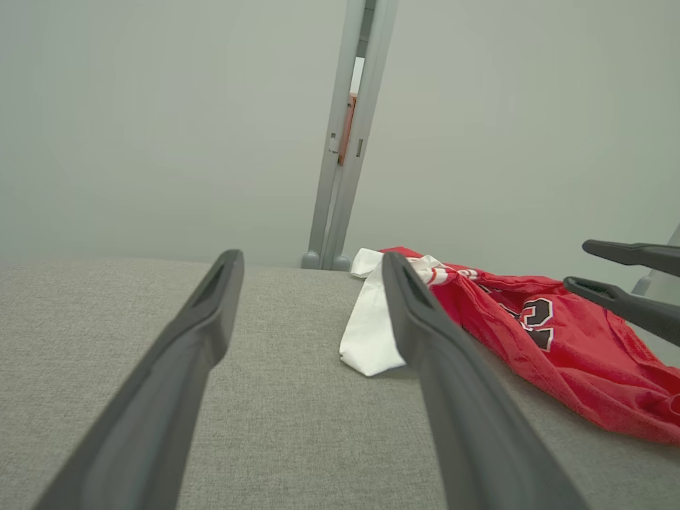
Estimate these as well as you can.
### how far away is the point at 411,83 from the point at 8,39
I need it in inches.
27.3

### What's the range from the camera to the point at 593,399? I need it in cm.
29.3

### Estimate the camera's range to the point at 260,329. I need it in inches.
12.7

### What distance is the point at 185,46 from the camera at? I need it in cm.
54.8

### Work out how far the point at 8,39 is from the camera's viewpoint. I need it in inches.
18.6

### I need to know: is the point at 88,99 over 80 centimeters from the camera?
no

